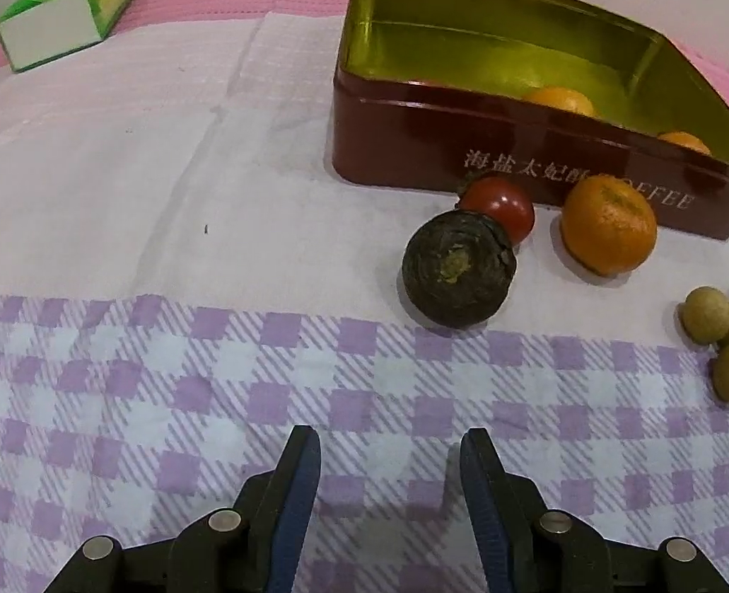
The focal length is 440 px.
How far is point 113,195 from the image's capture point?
0.562ft

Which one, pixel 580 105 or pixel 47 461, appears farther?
pixel 580 105

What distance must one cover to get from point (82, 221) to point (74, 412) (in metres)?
0.09

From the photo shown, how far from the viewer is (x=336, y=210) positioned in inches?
6.74

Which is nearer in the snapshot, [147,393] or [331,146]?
[147,393]

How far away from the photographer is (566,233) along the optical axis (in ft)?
0.53

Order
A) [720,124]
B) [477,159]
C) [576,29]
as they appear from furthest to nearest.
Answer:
[576,29] → [720,124] → [477,159]

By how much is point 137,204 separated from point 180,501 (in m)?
0.12

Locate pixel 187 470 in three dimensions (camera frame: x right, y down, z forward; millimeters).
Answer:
(-54, 52, 117)

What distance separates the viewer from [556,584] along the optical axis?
57mm

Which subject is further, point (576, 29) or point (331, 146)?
point (576, 29)

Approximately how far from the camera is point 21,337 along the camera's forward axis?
0.13 meters

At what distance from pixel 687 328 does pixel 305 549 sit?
0.17m

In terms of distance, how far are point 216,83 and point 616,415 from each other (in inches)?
10.05

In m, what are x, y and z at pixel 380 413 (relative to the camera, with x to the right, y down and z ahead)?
(0.005, 0.036, 0.130)

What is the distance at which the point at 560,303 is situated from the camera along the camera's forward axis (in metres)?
0.16

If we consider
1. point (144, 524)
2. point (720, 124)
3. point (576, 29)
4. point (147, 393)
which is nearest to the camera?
point (144, 524)

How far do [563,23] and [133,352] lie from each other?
0.34 meters

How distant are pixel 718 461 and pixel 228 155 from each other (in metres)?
0.25

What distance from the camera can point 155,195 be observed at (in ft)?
0.56

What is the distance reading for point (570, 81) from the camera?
24.8 centimetres

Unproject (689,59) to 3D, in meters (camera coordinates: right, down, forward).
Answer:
(0.352, -0.271, 0.324)

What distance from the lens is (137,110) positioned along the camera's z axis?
0.20 metres
